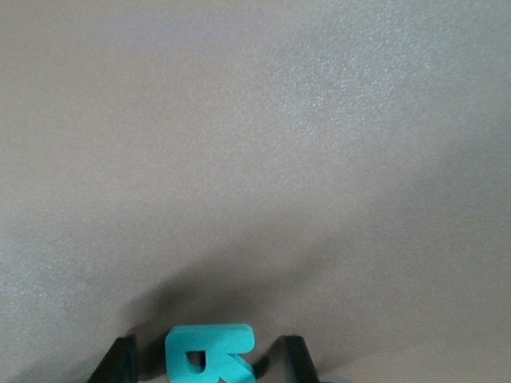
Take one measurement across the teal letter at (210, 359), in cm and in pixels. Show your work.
Real span ≈ 2.9 cm
Edge pixels: (166, 361), (242, 358)
Apparent span = √((242 − 166)² + (361 − 358)²) = 76 px
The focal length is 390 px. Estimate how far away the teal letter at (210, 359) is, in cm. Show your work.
Depth = focal length × real span ÷ apparent span = 390 × 2.9 ÷ 76 = 14.9 cm
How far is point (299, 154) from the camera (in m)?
0.149
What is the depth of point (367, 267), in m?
0.151
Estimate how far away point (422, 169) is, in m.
0.149
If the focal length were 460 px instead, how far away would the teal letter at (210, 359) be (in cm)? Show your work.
Depth = focal length × real span ÷ apparent span = 460 × 2.9 ÷ 76 = 17.6 cm
